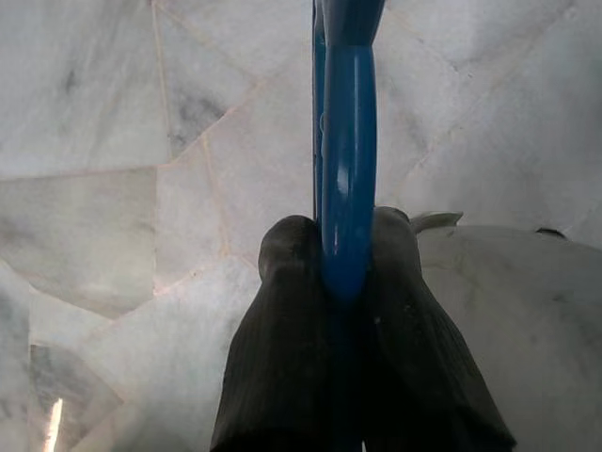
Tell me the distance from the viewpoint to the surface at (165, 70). 61.3 centimeters.
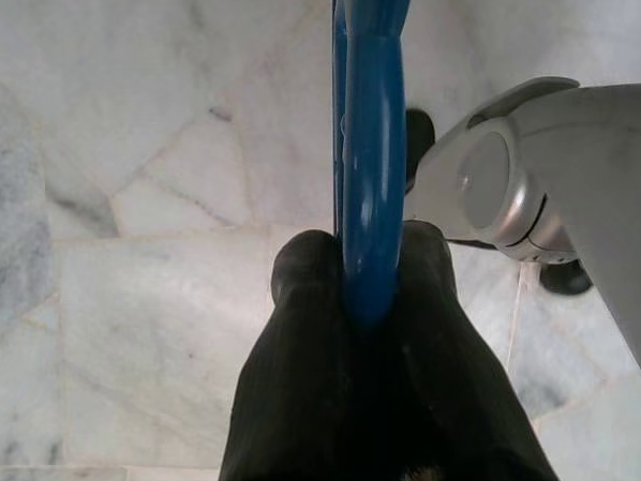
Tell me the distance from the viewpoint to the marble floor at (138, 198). 61.1 centimeters.
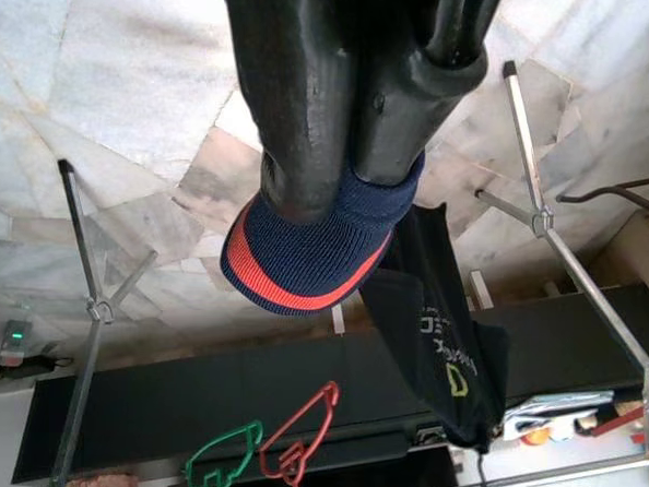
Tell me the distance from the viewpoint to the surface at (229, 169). 113.2 centimeters.
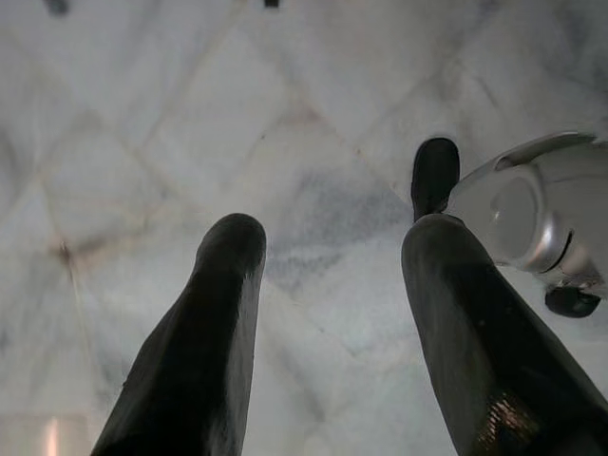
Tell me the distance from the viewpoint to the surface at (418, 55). 54.6 centimeters.
